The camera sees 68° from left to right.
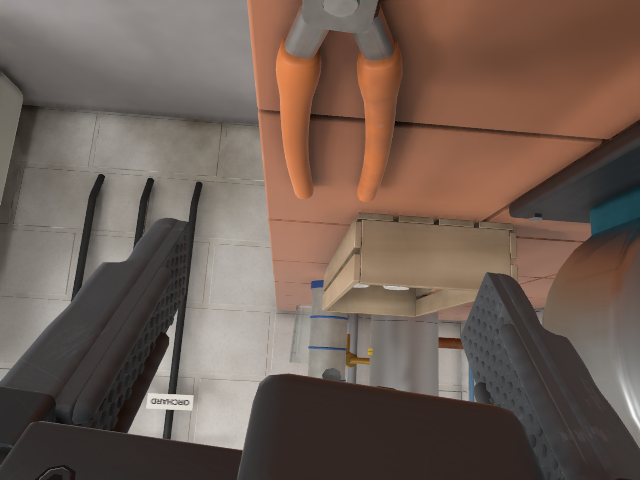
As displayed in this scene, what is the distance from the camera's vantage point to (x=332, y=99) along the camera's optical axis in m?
0.226

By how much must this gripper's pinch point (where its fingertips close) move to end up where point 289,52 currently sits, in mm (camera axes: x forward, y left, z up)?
(15, 15, 82)

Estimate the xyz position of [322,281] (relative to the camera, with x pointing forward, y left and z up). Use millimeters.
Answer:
(792, -4, -69)

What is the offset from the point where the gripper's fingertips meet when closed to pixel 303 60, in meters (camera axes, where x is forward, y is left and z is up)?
(0.017, 0.010, 0.080)

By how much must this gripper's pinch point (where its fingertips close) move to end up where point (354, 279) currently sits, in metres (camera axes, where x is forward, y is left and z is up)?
(0.232, -0.024, -0.018)

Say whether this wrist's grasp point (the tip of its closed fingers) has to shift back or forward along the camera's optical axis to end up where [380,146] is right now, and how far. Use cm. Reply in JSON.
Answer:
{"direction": "forward", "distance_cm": 8.2}

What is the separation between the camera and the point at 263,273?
4.780ft

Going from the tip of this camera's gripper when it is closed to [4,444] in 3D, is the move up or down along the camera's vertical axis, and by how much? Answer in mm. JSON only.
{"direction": "down", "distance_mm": 17}

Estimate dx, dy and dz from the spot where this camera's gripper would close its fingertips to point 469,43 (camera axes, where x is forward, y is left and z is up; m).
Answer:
(0.024, -0.053, 0.089)

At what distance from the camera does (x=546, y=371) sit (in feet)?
0.373

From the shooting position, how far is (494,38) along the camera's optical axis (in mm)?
178

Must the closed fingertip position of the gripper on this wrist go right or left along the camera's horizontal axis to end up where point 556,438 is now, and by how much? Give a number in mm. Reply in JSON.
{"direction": "right", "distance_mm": 44}

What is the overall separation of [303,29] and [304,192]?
0.538 feet

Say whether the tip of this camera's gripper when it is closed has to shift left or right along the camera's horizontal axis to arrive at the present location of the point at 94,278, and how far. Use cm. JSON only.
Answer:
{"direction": "left", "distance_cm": 5.8}

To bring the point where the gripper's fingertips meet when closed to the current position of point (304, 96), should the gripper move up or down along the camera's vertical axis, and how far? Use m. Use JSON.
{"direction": "up", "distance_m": 0.072}

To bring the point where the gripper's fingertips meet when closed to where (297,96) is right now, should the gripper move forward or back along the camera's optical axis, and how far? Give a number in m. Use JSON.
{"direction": "forward", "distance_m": 0.036}

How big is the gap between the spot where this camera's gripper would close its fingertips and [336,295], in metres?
0.351

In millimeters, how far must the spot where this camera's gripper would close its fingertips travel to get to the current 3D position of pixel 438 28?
100
